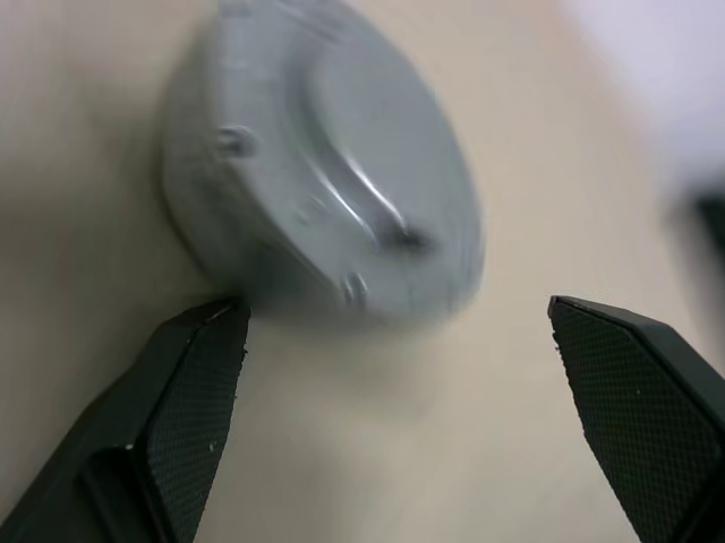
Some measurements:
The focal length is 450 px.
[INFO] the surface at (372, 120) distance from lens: 0.097 m.
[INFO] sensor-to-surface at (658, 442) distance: 0.066 m.
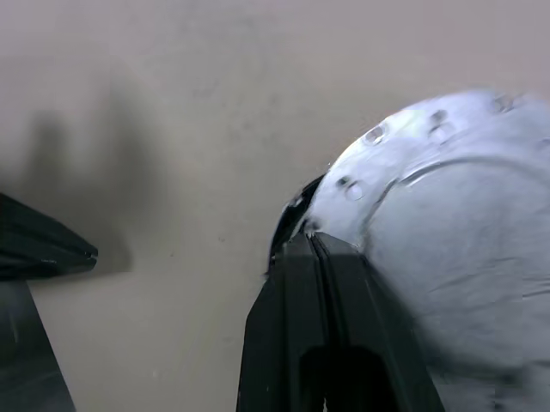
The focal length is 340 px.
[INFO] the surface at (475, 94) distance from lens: 0.092 m.
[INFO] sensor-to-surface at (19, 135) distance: 0.170 m.
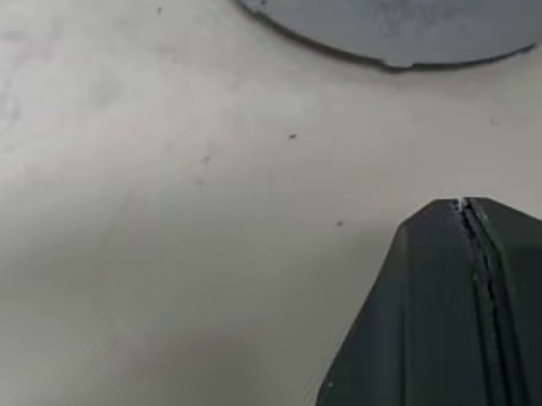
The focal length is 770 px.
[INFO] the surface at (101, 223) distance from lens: 0.122 m.
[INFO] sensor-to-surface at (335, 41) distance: 0.144 m.
